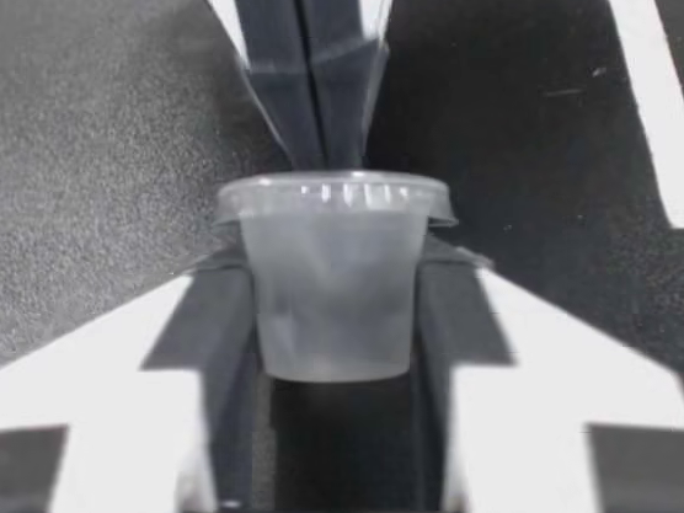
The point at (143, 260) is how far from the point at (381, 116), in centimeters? 5.5
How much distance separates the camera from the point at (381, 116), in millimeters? 156
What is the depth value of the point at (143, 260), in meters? 0.154
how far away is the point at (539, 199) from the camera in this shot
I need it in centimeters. 15.1
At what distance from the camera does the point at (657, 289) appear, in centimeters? 14.1
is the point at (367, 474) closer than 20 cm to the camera yes
